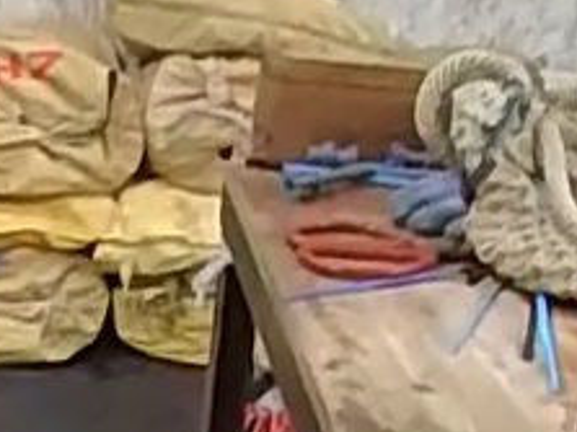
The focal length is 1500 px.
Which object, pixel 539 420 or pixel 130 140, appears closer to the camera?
pixel 539 420

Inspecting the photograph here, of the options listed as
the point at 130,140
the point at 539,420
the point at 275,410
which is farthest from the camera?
the point at 130,140

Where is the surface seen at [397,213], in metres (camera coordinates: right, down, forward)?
(0.075, -0.002, 1.035)

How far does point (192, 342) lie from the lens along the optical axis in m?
2.296

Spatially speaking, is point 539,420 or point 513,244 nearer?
point 539,420

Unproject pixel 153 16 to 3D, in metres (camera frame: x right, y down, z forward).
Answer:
(-0.205, -0.303, 2.283)

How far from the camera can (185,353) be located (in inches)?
90.39

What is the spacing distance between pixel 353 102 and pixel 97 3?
1710mm

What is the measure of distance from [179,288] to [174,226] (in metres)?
0.095

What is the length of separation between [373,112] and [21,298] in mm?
1266

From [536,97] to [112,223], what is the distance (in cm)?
131.7

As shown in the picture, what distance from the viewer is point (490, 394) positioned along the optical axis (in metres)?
0.800

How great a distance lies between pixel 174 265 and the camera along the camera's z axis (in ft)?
7.464

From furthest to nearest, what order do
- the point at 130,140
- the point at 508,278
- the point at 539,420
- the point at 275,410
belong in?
the point at 130,140 > the point at 275,410 > the point at 508,278 > the point at 539,420

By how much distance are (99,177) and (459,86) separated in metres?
1.317

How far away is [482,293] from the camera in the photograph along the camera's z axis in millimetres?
916

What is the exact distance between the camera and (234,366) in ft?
3.643

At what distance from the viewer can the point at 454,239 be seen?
38.78 inches

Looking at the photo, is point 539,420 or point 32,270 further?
point 32,270

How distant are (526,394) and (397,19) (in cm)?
182.4

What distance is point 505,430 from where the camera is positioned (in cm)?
76.5

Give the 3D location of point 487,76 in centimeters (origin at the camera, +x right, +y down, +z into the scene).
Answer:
(13.4, -9.4, 100.3)

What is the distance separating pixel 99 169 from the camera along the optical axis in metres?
2.255
